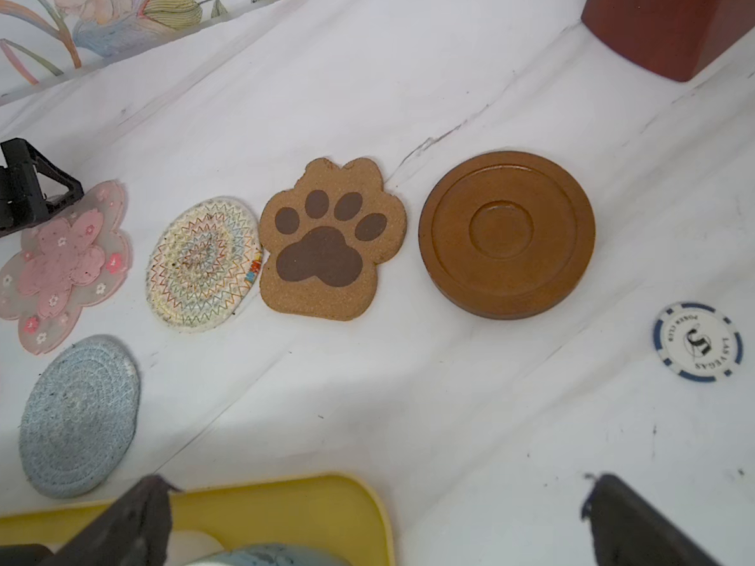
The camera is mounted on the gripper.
**For alignment with the poker chip at 697,342, is a left correction of the hand required? Return a boolean.**
False

**How far away along the pointing direction is the poker chip at 697,342 from the gripper fingertips in inches? Answer in a sentence.**
Moving straight along its axis, the tool tip reaches the level of the poker chip at 697,342 after 4.8 in.

